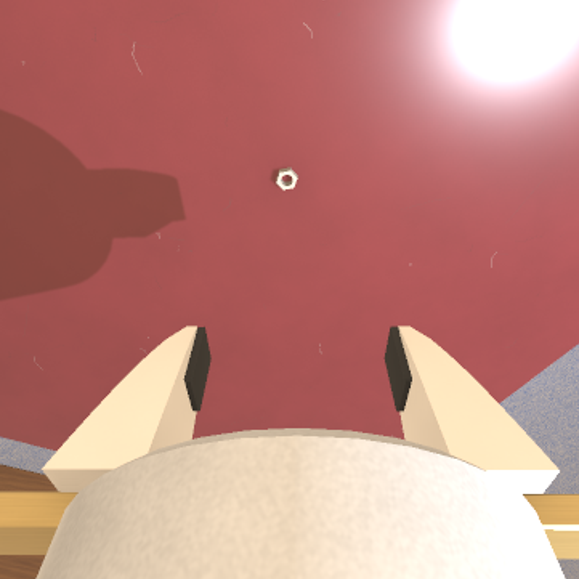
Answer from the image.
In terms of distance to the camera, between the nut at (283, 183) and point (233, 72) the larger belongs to the nut at (283, 183).
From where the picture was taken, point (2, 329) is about 27.1 cm away.
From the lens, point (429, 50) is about 17.7 cm away.
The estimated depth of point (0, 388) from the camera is 30.6 cm.
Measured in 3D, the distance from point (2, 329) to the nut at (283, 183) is 21.4 cm.
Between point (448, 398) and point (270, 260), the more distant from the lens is point (270, 260).
